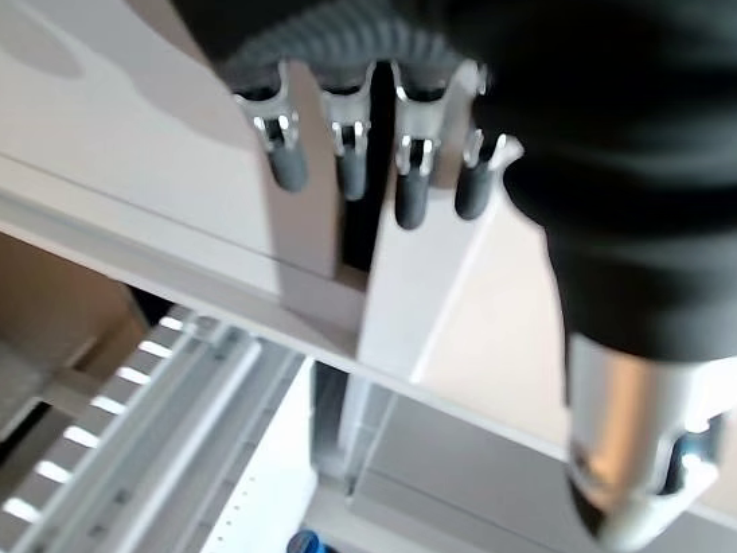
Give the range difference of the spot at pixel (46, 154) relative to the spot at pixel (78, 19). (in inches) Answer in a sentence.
Depth-wise, the spot at pixel (46, 154) exceeds the spot at pixel (78, 19) by 3.0 inches.
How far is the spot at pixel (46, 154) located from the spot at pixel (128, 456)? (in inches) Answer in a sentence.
The actual distance between the spot at pixel (46, 154) and the spot at pixel (128, 456) is close to 8.7 inches.
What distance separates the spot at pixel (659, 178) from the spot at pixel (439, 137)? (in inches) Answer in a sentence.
The straight-line distance between the spot at pixel (659, 178) and the spot at pixel (439, 137) is 4.1 inches.
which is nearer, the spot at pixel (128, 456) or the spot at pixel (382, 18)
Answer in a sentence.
Between the spot at pixel (382, 18) and the spot at pixel (128, 456), the nearer to the camera turns out to be the spot at pixel (382, 18).
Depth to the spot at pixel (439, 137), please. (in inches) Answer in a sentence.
In this image, the depth of the spot at pixel (439, 137) is roughly 5.7 inches.
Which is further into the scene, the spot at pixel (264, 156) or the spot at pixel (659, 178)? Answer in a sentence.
As for the spot at pixel (264, 156) and the spot at pixel (659, 178), the farther away is the spot at pixel (264, 156).
